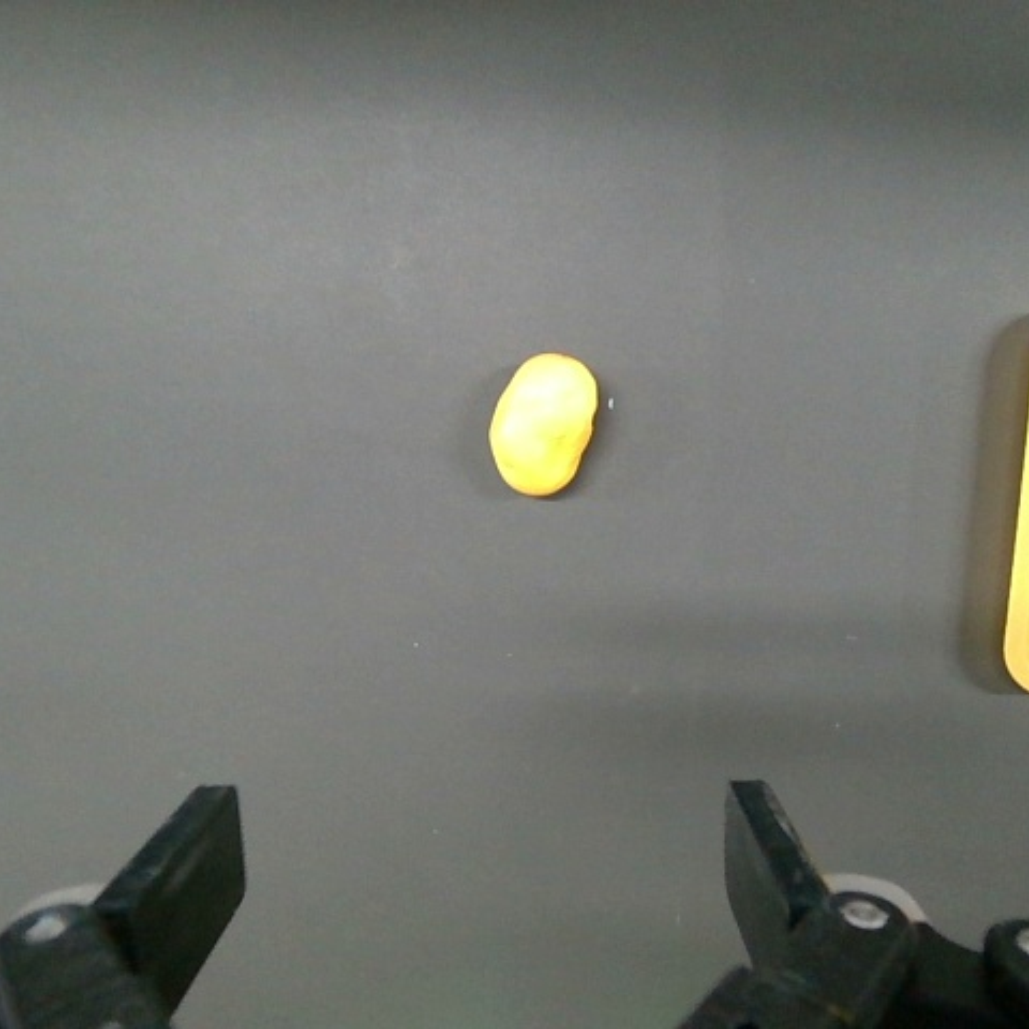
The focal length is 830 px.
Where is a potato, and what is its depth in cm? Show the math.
Position in the image: (547, 425)
Edge pixels: (520, 494), (566, 355)
Apparent size = sqrt((566 - 520)**2 + (494 - 355)**2) = 146 px
Physical size ~ 9.5 cm
Distance = focal length * physical size / apparent size = 830 * 9.5 / 146 = 54.0 cm
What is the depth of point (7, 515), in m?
0.594
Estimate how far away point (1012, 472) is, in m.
0.561
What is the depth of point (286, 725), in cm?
61.1
